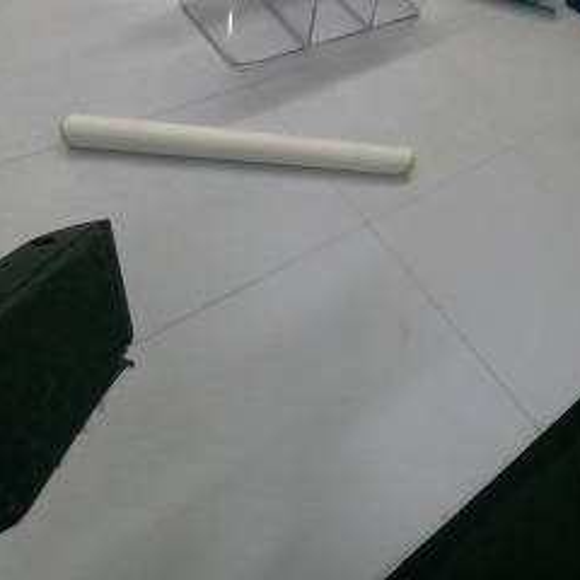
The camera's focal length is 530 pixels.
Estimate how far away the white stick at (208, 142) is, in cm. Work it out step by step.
Actual size ~ 14.5 cm
Endpoints: (61, 129), (414, 161)
Apparent size = sqrt((414 - 61)**2 + (161 - 129)**2) = 354 px
Depth = focal length * actual size / apparent size = 530 * 14.5 / 354 = 21.7 cm
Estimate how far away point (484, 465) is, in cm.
18.3
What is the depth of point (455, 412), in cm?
19.1
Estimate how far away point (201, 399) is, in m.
0.173
